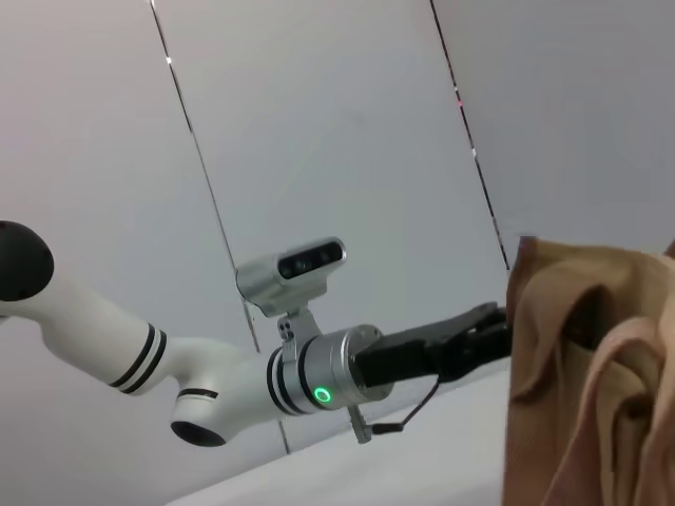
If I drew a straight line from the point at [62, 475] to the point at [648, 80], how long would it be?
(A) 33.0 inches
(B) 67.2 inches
(A) 33.0 inches
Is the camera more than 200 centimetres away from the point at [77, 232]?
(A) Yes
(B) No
(B) No
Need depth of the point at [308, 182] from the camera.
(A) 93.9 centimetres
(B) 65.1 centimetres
(A) 93.9 centimetres
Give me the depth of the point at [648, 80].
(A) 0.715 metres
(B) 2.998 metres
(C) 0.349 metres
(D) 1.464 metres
(A) 0.715 metres
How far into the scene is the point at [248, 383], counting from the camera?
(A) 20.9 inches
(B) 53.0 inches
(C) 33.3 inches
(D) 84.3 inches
(A) 20.9 inches
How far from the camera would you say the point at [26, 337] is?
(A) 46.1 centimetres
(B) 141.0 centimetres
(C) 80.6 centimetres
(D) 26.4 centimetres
(C) 80.6 centimetres
